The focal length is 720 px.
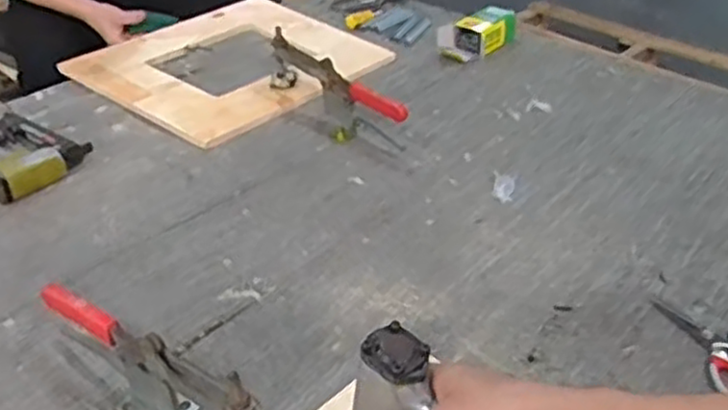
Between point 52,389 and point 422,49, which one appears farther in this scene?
point 422,49

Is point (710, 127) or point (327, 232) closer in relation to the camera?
point (327, 232)

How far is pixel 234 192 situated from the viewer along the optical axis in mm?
989

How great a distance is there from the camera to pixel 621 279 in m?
0.814

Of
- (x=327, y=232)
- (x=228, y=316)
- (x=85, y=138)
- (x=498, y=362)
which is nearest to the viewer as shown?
(x=498, y=362)

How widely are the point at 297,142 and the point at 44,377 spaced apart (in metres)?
0.494

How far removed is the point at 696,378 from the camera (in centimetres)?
68.3

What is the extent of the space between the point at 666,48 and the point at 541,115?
1.325 m

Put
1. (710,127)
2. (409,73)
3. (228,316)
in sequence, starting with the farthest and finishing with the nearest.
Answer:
(409,73) > (710,127) > (228,316)

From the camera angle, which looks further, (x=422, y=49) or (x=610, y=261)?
(x=422, y=49)

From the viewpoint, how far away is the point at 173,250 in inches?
35.42

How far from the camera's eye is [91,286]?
2.809 ft

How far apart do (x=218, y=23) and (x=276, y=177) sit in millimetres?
534

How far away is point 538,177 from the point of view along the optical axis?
0.980 meters

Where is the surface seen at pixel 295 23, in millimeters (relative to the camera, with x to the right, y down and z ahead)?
(-131, -353, 1425)

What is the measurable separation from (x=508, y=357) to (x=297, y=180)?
423 mm

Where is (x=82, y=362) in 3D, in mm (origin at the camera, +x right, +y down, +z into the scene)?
(-281, 157, 761)

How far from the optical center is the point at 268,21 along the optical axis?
1.425 metres

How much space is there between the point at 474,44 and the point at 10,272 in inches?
33.59

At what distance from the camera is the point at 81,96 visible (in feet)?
4.058

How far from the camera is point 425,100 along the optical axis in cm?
118.9

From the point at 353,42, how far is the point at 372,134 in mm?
346

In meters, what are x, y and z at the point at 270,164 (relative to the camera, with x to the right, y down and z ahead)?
(-0.133, -0.059, 1.061)
